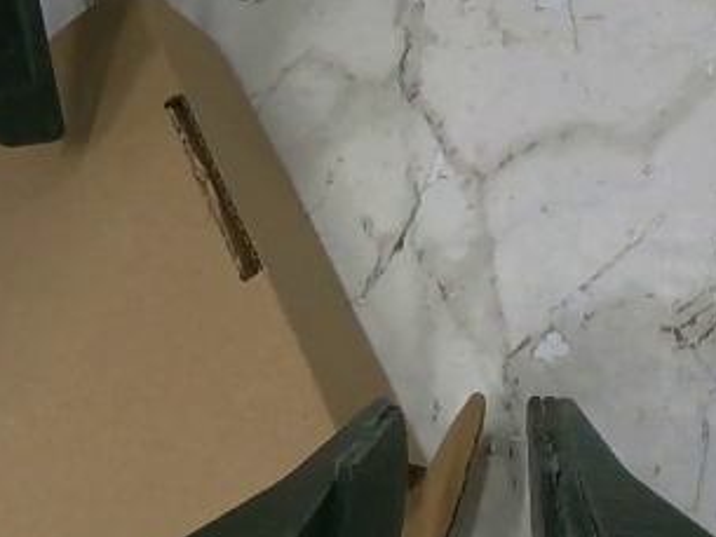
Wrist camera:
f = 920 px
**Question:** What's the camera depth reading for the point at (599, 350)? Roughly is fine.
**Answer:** 17 centimetres

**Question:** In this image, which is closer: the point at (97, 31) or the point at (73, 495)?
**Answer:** The point at (73, 495)

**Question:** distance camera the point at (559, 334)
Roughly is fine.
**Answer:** 18 centimetres

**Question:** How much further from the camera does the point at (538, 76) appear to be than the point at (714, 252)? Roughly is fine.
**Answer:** 3 centimetres

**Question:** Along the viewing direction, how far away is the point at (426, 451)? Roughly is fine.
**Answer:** 18 centimetres

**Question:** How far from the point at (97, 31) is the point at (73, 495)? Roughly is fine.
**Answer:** 11 centimetres

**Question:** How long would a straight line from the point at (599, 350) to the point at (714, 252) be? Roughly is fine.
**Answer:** 3 centimetres

